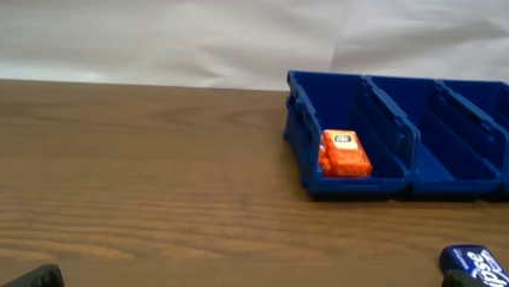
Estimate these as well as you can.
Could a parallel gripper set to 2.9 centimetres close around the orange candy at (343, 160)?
no
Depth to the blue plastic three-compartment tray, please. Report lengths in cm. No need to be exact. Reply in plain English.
From where the picture was taken, the blue plastic three-compartment tray is about 44 centimetres away.
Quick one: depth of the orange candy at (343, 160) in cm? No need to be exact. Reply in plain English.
The orange candy at (343, 160) is at a depth of 38 centimetres.
